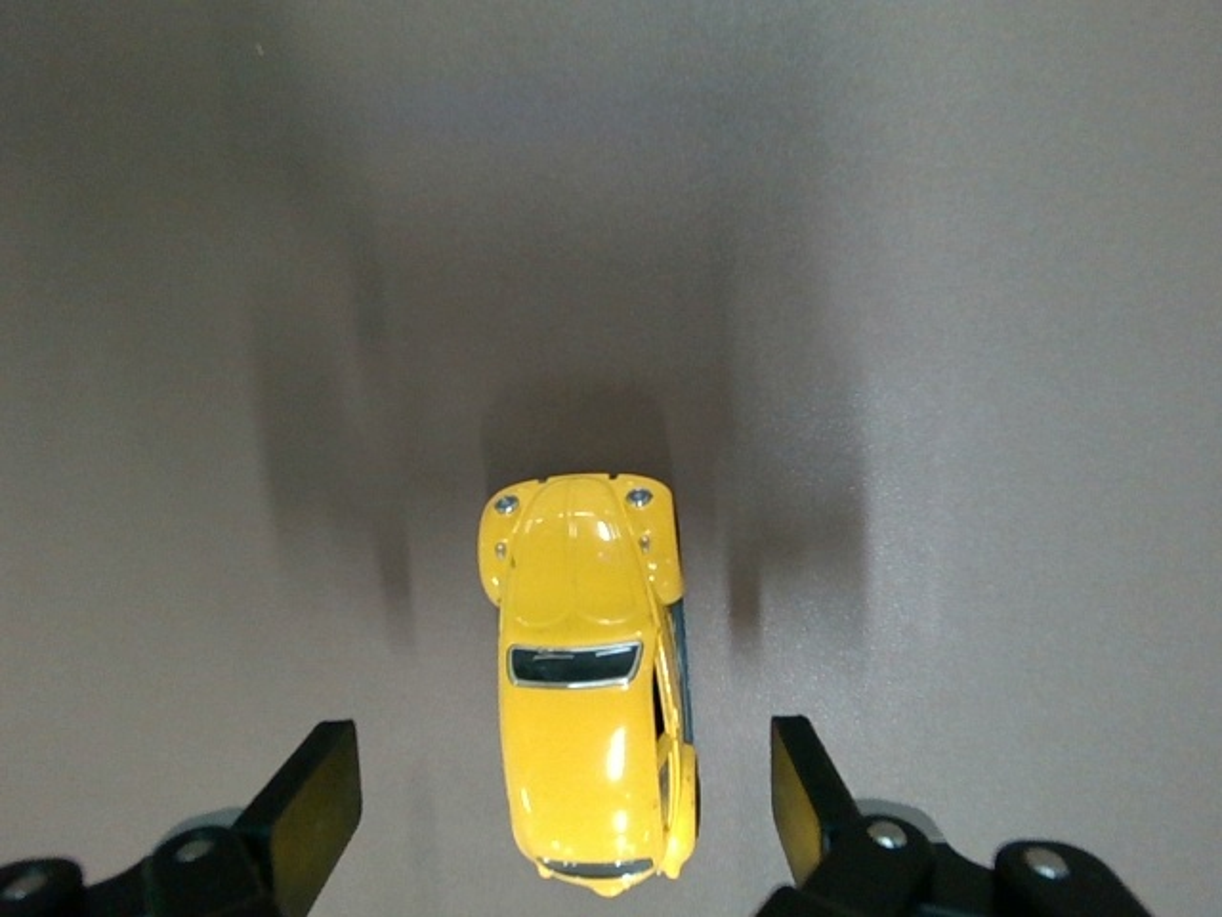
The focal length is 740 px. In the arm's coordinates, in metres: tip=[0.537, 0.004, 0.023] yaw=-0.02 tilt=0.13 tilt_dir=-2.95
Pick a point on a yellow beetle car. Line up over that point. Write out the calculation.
Yellow beetle car: pixel (579, 549)
Spot straight below the gripper: (567, 730)
Gap right in the image ≈ 0.004 m
Gap up in the image ≈ 0.043 m
Image right, in the arm's axes = (cos(yaw), sin(yaw)) = (cos(-0.02), sin(-0.02)) = (1.000, -0.020)
Image up, in the arm's axes = (-sin(yaw), cos(yaw)) = (0.020, 1.000)
Move = gap right × image right + gap up × image up = 0.004 × (1.000, -0.020) + 0.043 × (0.020, 1.000) = (0.005, 0.043) m
New position = tip + move = (0.537, 0.004) + (0.005, 0.043) = (0.542, 0.047) m
Length of the move = √(0.005² + 0.043²) = 0.043 m
Lined up already (within 0.02 m)? 0.043 ≥ 0.02, so no
